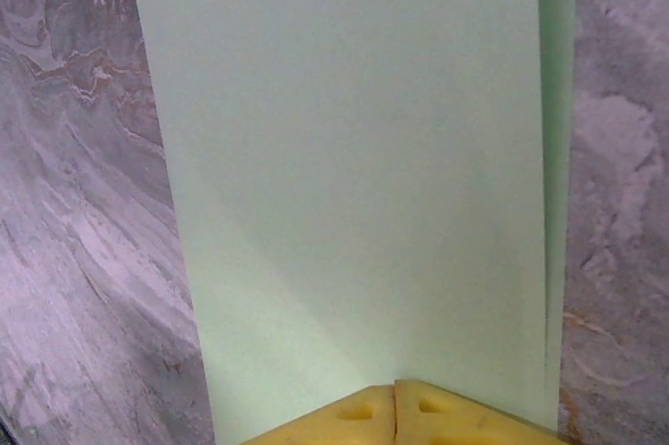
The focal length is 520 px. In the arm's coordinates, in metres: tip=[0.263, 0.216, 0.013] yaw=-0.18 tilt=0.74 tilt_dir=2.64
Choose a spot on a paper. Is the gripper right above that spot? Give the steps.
Paper: at (343, 44)
Where the gripper would land: (404, 404)
Offset right in the picture ≈ -0.009 m
Offset up in the picture ≈ 0.063 m
Picture right, in the arm's axes = (cos(yaw), sin(yaw)) = (cos(-0.18), sin(-0.18)) = (0.984, -0.179)
Picture up, in the arm's axes = (-sin(yaw), cos(yaw)) = (0.179, 0.984)
Move = offset right × picture right + offset up × picture up = -0.009 × (0.984, -0.179) + 0.063 × (0.179, 0.984) = (0.002, 0.064) m
Target = tip + move = (0.263, 0.216) + (0.002, 0.064) = (0.265, 0.280) m
Distance to move = √(0.002² + 0.064²) = 0.064 m
Lined up (within 0.02 m)? 0.064 ≥ 0.02, so no
